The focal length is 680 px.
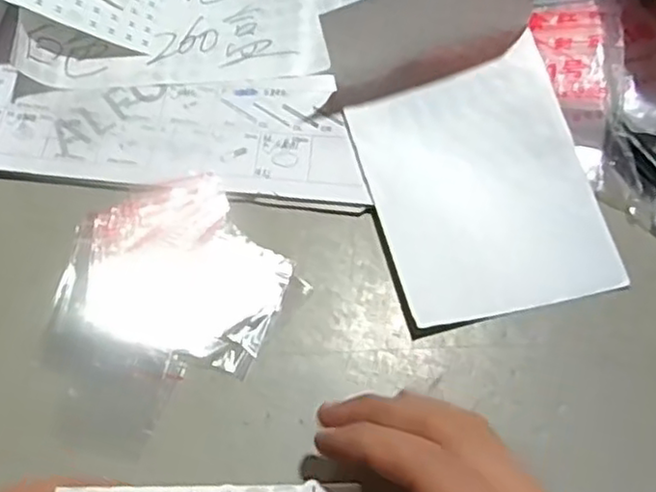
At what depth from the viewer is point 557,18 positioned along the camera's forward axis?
43.2 cm

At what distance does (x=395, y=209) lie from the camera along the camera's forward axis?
1.285 ft

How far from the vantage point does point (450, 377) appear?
1.181 feet

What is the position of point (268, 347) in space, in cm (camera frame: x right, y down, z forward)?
(-3.2, 5.3, 35.8)

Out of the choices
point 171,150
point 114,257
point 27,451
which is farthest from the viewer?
point 171,150

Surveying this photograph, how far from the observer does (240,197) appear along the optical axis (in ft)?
1.277

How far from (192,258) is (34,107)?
15.1 cm

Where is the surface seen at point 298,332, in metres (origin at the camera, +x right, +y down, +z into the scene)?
(-0.016, 0.045, 0.364)

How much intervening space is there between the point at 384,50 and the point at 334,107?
1.91 inches

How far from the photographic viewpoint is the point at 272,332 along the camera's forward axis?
36.2cm

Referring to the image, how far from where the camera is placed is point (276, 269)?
374mm

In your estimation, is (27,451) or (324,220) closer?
(27,451)

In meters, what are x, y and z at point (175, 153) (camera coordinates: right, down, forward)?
(-0.093, -0.056, 0.402)

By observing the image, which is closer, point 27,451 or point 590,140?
point 27,451

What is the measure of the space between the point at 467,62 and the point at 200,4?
0.189 metres

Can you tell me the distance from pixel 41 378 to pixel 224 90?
20.4 centimetres

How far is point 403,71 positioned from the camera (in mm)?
418

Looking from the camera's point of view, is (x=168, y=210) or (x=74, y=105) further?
(x=74, y=105)

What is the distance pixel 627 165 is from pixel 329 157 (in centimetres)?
17.5

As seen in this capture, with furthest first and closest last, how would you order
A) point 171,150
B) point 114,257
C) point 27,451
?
1. point 171,150
2. point 114,257
3. point 27,451

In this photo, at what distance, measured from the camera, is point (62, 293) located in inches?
14.18

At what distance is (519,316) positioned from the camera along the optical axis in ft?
1.232

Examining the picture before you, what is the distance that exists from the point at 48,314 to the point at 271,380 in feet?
0.406
